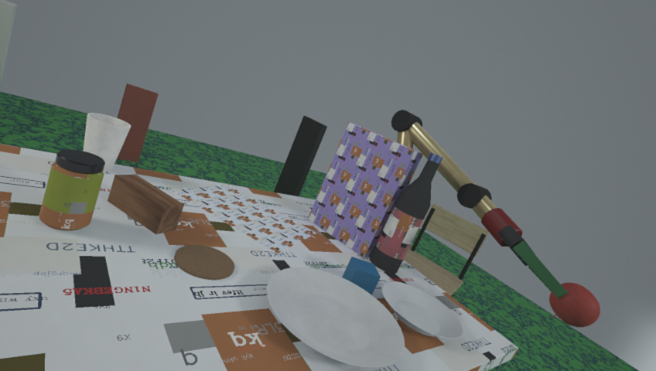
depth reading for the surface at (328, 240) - 878 mm.
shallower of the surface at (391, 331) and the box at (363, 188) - The surface at (391, 331).
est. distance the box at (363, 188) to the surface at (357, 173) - 42 mm.
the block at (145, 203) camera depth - 588 mm.
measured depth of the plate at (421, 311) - 705 mm.
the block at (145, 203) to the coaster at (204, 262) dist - 148 mm.
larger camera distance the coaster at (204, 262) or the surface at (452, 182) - The surface at (452, 182).
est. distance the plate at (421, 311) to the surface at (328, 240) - 281 mm.
